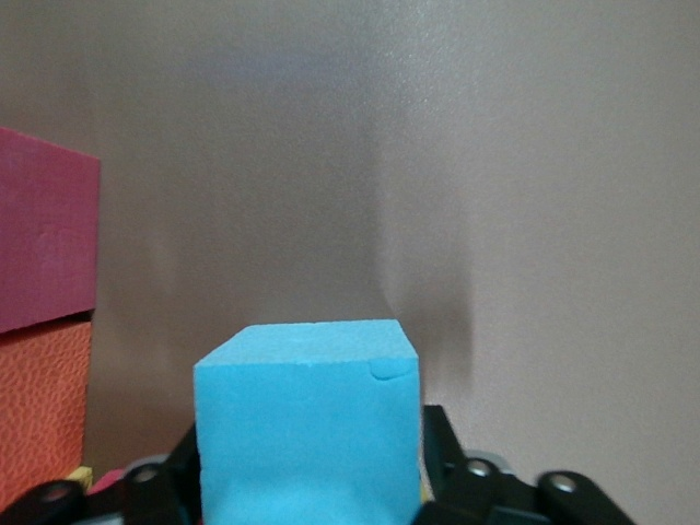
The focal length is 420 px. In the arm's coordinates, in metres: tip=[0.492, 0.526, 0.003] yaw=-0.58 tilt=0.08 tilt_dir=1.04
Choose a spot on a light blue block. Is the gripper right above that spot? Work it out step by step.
Light blue block: pixel (307, 405)
Going straight down, the gripper lands at: (324, 418)
Error right in the picture ≈ 0.000 m
Error up in the picture ≈ 0.026 m
Picture right, in the arm's axes = (cos(yaw), sin(yaw)) = (cos(-0.58), sin(-0.58)) = (0.836, -0.548)
Picture up, in the arm's axes = (-sin(yaw), cos(yaw)) = (0.548, 0.836)
Move = error right · picture right + error up · picture up = 0.000 · (0.836, -0.548) + 0.026 · (0.548, 0.836) = (0.014, 0.022) m
New position = tip + move = (0.492, 0.526) + (0.014, 0.022) = (0.506, 0.548) m
Length of the move = √(0.014² + 0.022²) = 0.026 m
Lined up (within 0.02 m)? 0.026 ≥ 0.02, so no
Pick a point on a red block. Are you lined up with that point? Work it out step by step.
Red block: pixel (49, 183)
Going straight down, the gripper lands at: (324, 418)
Error right in the picture ≈ -0.089 m
Error up in the picture ≈ 0.089 m
Picture right, in the arm's axes = (cos(yaw), sin(yaw)) = (cos(-0.58), sin(-0.58)) = (0.836, -0.548)
Picture up, in the arm's axes = (-sin(yaw), cos(yaw)) = (0.548, 0.836)
Move = error right · picture right + error up · picture up = -0.089 · (0.836, -0.548) + 0.089 · (0.548, 0.836) = (-0.026, 0.123) m
New position = tip + move = (0.492, 0.526) + (-0.026, 0.123) = (0.466, 0.649) m
Length of the move = √((-0.026)² + 0.123²) = 0.126 m
Lined up (within 0.02 m)? 0.126 ≥ 0.02, so no
